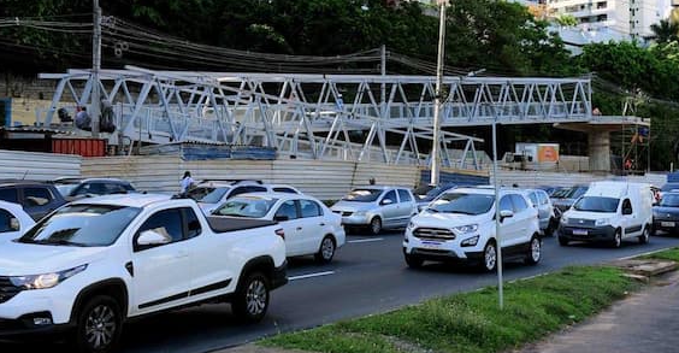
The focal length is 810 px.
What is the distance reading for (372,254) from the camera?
20159 mm

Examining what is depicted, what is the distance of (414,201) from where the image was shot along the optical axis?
2867 centimetres

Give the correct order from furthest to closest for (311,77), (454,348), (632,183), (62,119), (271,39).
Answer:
(271,39)
(311,77)
(62,119)
(632,183)
(454,348)

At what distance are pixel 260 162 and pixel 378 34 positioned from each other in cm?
2801

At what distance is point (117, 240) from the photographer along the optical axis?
854 cm

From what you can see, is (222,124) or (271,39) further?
(271,39)

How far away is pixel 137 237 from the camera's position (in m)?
8.73

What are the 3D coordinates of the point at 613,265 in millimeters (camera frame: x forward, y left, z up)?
(18001, -6027, -1961)

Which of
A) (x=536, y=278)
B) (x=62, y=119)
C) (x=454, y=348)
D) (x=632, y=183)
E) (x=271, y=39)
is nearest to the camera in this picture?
(x=454, y=348)

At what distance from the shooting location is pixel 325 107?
1800 inches

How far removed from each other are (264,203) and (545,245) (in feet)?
36.9

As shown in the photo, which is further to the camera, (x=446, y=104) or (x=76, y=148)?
(x=446, y=104)

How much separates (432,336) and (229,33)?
4991 cm

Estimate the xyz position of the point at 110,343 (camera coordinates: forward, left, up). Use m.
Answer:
(8.36, 2.38, -1.73)

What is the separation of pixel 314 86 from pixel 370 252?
4878 cm

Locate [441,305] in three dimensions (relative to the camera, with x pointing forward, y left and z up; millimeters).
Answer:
(10402, -1299, -1646)

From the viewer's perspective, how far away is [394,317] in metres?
9.86

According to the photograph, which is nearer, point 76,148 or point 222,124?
point 76,148

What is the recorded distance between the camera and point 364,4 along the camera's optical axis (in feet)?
203

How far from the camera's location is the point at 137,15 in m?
48.3

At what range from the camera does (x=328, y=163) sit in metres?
38.4

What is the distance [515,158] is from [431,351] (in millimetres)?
59209

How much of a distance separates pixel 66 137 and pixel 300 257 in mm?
15510
